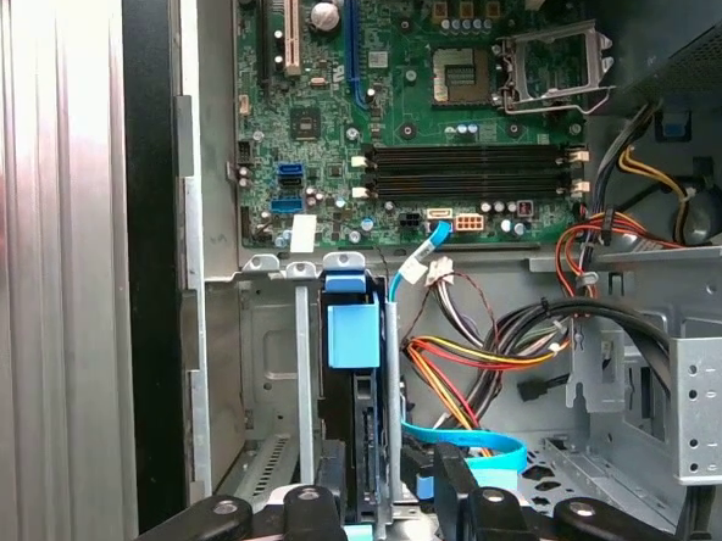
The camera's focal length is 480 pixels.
Determine whether the surface at (184, 61) or the surface at (225, 332) is closer to the camera.
Answer:
the surface at (184, 61)
Determine the distance from the surface at (225, 332) to the surface at (626, 198).
Answer:
around 29.9 centimetres
Depth to the surface at (623, 319), please.
Answer:
around 26.4 centimetres
Estimate how far from the lens the surface at (626, 198) is.
Answer:
around 35.0 centimetres
